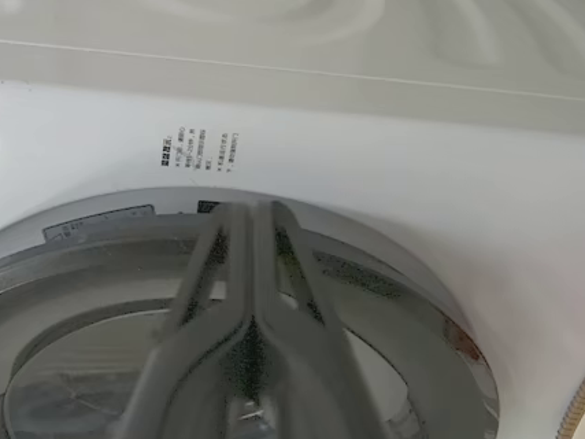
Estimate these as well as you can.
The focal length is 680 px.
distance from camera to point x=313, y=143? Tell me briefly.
Roughly 41.8 cm.
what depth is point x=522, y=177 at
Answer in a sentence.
The depth is 45.5 cm.
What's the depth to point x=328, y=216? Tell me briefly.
About 44.1 cm.
